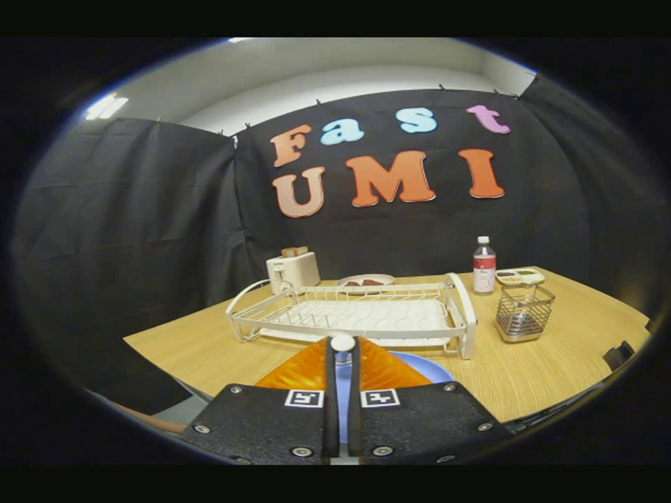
Q: For this photo, is point [254, 140] or point [479, 395] closer to the camera? Reply in plain English.
A: Point [479, 395] is in front.
Q: What's the z-distance of point [342, 167] from the camera, in centimetres? Reply in plain English.
A: 95.7 centimeters from the camera.
Q: From this vantage point, how far off is point [167, 180], in centimetres? Reply in plain English.
A: The depth is 81.8 centimeters.
Q: How far is it from point [167, 180] over to point [479, 395], in centimetres? Reply in plain English.
A: 130.8 centimeters
Q: If I'm looking through this camera, how far away is point [372, 236], in centimetres? Reply in plain English.
A: About 94.5 centimeters.
Q: How far from the camera would you say point [381, 246] is, in centimetres? Reply in plain English.
A: The camera is 93.4 centimeters from point [381, 246].
Q: Between point [381, 246] and point [289, 147], what's the distance, in centimetres? Reply in plain English.
A: They're about 73.5 centimeters apart.
Q: If I'm looking through this camera, how far away is point [289, 147], in centimetres? Reply in plain English.
A: 104.1 centimeters from the camera.
